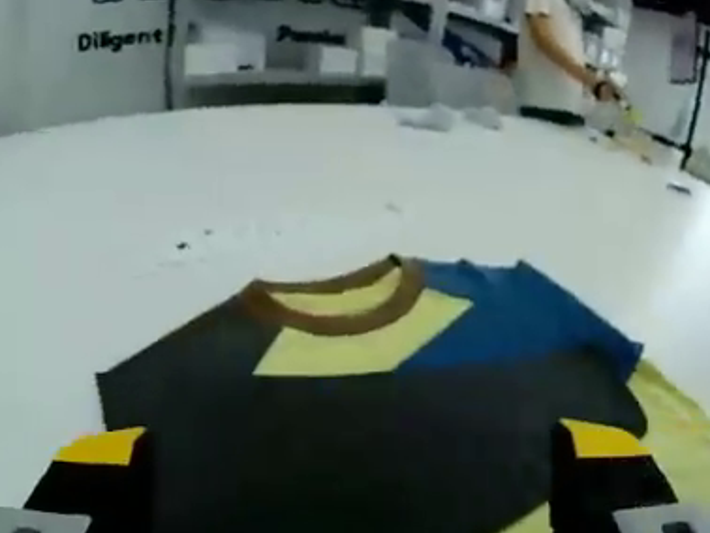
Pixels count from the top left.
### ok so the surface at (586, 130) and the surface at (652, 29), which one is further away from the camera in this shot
the surface at (652, 29)

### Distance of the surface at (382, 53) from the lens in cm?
210.5cm

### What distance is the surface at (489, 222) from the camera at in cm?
44.2cm

